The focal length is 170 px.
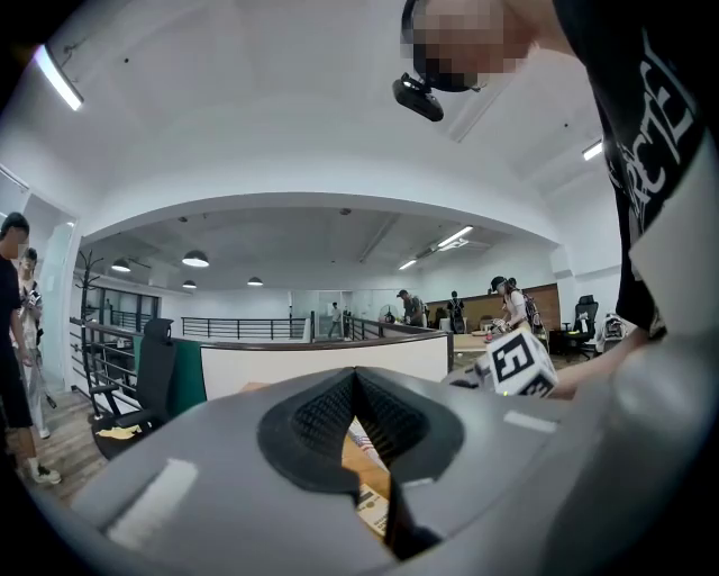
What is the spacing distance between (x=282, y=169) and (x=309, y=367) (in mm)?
1533

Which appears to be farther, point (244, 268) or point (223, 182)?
point (244, 268)

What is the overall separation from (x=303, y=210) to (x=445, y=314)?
542.4cm

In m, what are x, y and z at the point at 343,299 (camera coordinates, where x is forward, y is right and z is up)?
(5.481, -0.499, -0.452)

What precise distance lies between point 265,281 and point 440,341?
533.2 centimetres

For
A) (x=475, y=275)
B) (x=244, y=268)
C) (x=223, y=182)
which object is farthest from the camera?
(x=244, y=268)

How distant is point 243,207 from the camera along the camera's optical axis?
48.60 inches

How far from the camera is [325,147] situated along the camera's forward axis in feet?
4.18

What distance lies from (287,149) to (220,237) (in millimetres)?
3932

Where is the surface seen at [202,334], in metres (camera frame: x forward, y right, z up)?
(5.059, -6.023, -1.889)

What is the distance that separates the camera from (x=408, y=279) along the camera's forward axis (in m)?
6.00

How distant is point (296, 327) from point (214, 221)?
4.31 meters

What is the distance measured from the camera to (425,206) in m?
1.43

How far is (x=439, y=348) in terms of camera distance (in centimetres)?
118.2

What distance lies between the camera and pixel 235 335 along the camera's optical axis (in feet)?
17.71

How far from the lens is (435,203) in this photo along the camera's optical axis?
141.9 centimetres

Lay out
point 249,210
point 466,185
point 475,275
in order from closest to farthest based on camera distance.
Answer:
1. point 466,185
2. point 249,210
3. point 475,275

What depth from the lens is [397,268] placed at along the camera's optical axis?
597.5 centimetres

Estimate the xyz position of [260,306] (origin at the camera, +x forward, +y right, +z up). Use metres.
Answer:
(5.599, -3.550, -0.745)

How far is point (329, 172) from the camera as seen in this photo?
1.25 m

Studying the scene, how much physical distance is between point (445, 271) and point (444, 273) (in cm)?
8.8

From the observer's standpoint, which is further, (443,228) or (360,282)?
(360,282)

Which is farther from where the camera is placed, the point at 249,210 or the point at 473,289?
the point at 473,289
